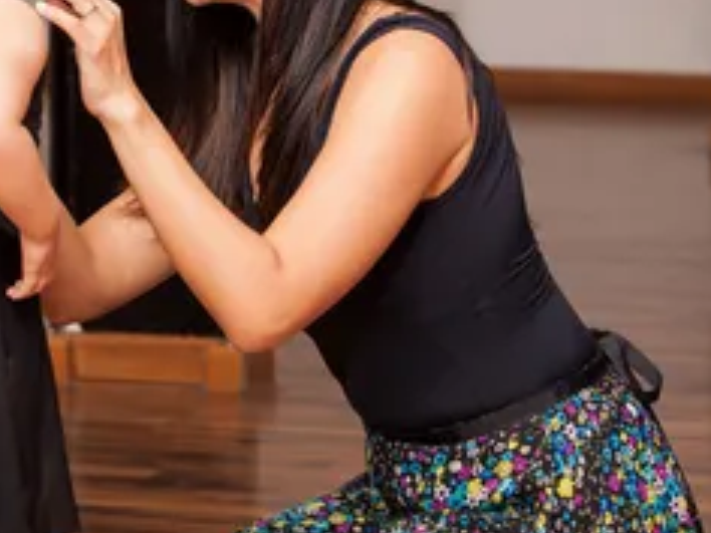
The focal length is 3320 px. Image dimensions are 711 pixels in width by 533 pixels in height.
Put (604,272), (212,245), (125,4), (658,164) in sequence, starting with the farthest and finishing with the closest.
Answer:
(658,164)
(604,272)
(125,4)
(212,245)

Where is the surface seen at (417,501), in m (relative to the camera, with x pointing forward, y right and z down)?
(3.06, 0.06, 0.22)

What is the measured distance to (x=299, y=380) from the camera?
199 inches

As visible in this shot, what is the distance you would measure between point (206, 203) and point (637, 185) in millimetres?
4430

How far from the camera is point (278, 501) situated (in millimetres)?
4250

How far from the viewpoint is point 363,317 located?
9.98 feet

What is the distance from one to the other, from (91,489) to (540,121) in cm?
409

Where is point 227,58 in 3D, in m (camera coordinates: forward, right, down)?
(3.04, -0.12, -0.19)

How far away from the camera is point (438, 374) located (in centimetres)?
303

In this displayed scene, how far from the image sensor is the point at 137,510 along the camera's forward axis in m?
4.19

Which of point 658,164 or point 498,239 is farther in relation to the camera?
point 658,164

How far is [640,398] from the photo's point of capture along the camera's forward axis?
3149 mm

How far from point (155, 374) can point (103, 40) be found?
2.37 metres

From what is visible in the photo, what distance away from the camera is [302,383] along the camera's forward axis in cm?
504

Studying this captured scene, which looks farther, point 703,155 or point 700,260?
point 703,155

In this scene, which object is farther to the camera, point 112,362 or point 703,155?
point 703,155

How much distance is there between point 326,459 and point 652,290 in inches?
57.4

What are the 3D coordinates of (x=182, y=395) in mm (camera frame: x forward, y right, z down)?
(4940, -258, 193)

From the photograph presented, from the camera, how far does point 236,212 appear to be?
118 inches

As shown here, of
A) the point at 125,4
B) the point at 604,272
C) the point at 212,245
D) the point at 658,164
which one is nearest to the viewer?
the point at 212,245

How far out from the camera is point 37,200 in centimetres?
278

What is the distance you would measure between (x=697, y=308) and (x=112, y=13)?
9.98ft

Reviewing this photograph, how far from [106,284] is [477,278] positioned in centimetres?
34
